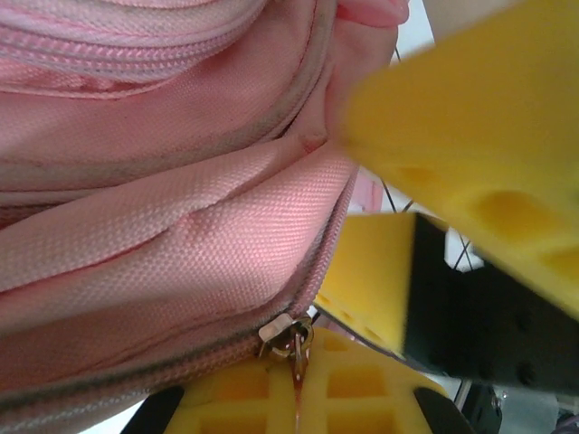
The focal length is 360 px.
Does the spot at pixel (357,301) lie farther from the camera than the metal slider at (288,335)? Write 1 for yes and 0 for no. 1
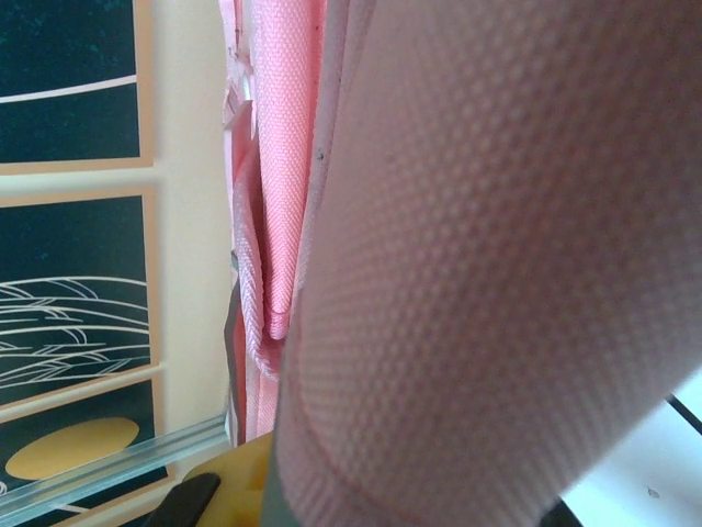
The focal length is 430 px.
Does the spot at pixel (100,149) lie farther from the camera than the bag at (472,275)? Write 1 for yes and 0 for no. 1
